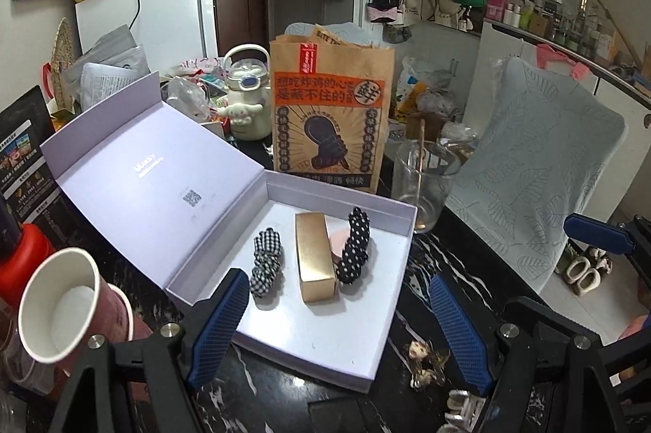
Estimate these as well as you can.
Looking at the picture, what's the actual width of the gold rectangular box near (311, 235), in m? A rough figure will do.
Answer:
0.04
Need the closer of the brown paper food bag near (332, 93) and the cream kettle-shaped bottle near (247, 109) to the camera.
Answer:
brown paper food bag
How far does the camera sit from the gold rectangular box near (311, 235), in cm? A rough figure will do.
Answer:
32
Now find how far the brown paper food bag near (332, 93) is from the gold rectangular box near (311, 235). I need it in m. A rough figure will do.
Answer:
0.17
